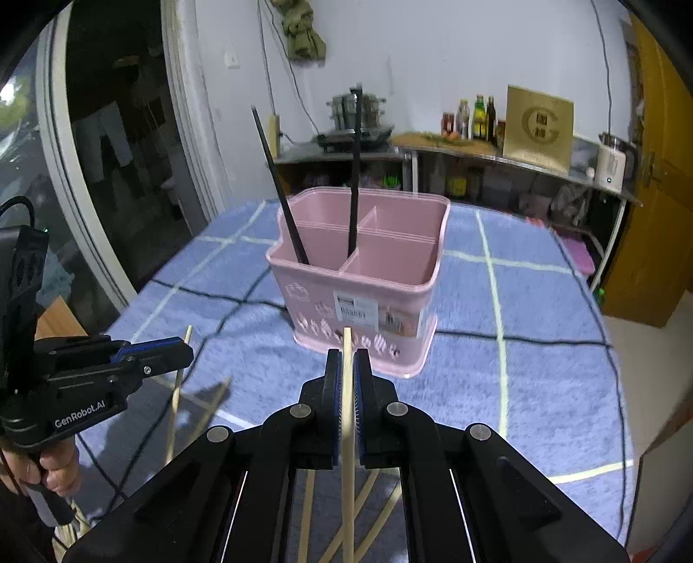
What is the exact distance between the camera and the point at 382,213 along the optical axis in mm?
250

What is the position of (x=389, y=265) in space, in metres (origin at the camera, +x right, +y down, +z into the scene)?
(0.038, -0.021, 0.226)

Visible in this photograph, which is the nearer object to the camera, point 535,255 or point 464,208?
point 535,255

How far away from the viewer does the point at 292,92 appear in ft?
3.907

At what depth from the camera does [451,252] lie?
38.3 cm

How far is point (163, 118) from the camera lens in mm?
1877

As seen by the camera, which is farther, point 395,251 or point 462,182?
point 462,182

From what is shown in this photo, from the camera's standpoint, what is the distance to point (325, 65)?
117.4 centimetres

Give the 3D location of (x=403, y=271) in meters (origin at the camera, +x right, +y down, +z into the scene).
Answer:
(0.050, -0.017, 0.224)

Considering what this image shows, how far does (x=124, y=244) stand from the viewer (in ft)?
7.770

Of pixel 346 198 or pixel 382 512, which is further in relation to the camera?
pixel 346 198

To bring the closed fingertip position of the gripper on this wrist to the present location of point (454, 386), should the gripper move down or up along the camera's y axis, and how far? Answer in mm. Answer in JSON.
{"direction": "down", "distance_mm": 52}

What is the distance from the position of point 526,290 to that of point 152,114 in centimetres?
331.4

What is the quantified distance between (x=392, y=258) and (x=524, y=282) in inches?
9.13

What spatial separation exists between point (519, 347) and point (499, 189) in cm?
125.1

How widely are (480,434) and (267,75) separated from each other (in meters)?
1.551

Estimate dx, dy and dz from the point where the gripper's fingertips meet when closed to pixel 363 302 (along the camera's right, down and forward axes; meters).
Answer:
(0.013, -0.028, 0.074)

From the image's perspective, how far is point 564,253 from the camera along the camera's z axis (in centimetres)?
35.0

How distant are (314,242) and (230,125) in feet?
3.652

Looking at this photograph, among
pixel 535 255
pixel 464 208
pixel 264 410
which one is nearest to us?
pixel 264 410

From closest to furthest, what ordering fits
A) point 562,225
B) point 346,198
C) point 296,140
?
1. point 346,198
2. point 562,225
3. point 296,140

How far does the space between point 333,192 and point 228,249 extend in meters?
0.303

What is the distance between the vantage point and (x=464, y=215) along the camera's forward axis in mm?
459

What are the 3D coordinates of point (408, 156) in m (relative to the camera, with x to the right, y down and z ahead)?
(0.261, -0.548, 0.971)

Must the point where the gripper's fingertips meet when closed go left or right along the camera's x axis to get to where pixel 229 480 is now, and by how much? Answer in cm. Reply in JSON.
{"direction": "left", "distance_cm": 3.3}

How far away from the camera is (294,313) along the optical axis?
0.872ft

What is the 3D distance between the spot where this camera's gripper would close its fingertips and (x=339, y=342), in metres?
0.131
